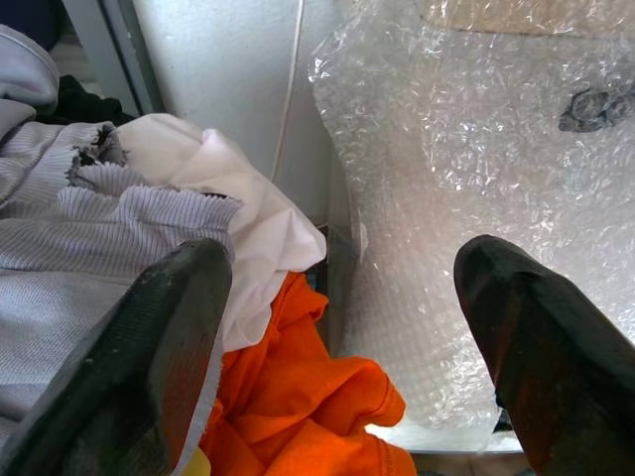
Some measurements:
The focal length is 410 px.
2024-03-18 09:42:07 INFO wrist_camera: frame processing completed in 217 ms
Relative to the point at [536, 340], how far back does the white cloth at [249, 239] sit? 15.6cm
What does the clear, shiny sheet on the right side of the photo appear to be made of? It appears to be made of transparent plastic bubble wrap.
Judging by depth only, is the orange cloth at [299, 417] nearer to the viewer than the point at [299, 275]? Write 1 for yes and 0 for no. 1
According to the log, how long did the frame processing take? The frame processing took 217 ms.
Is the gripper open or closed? The gripper is open.
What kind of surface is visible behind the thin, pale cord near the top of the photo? A plain, pale grey surface
